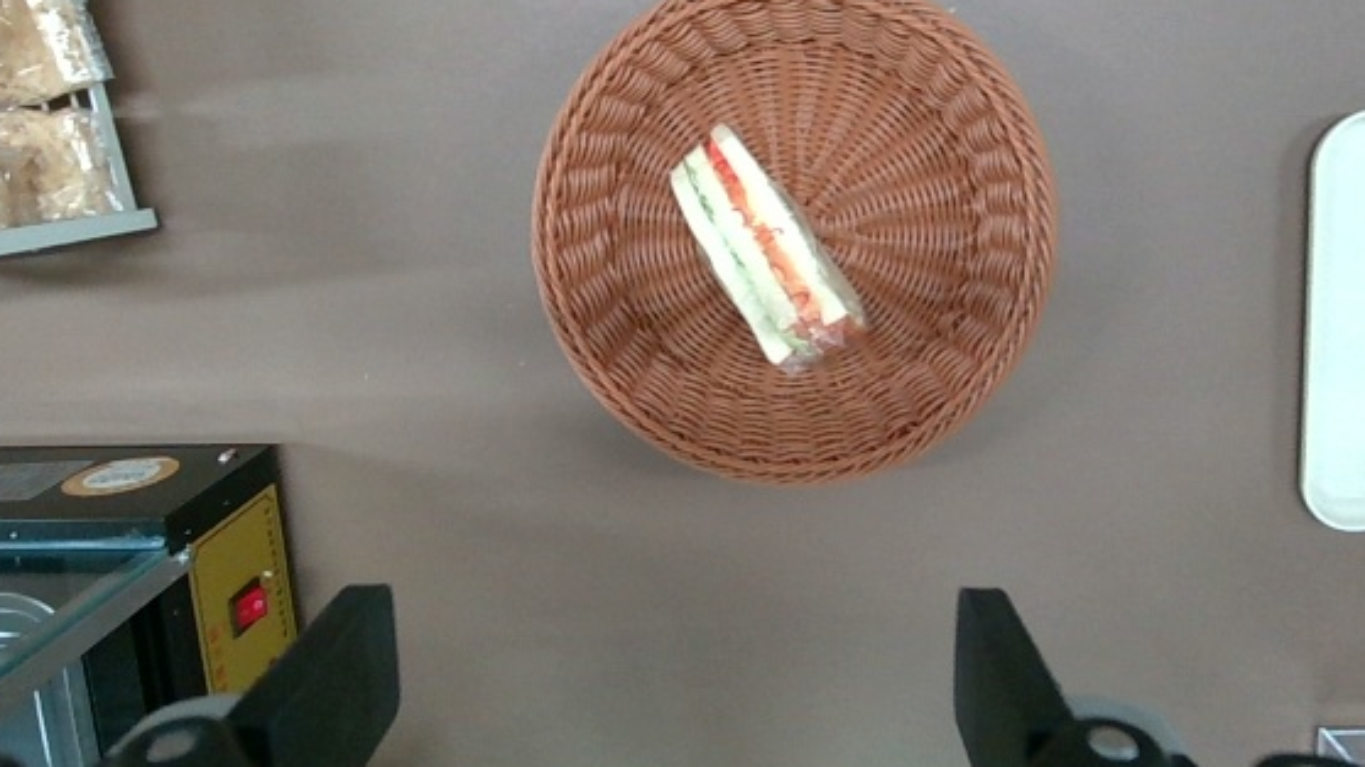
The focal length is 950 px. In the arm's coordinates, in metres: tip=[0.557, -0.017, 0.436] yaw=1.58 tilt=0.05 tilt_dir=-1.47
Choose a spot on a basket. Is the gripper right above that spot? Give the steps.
Basket: at (858, 94)
Where the gripper would land: (759, 293)
Gap right in the image ≈ 0.055 m
Gap up in the image ≈ 0.100 m
Image right, in the arm's axes = (cos(yaw), sin(yaw)) = (cos(1.58), sin(1.58)) = (-0.009, 1.000)
Image up, in the arm's axes = (-sin(yaw), cos(yaw)) = (-1.000, -0.009)
Move = gap right × image right + gap up × image up = 0.055 × (-0.009, 1.000) + 0.100 × (-1.000, -0.009) = (-0.100, 0.054) m
Goal = tip + move = (0.557, -0.017) + (-0.100, 0.054) = (0.457, 0.037) m
Distance to move = √((-0.100)² + 0.054²) = 0.114 m
Lined up (within 0.02 m)? 0.114 ≥ 0.02, so no
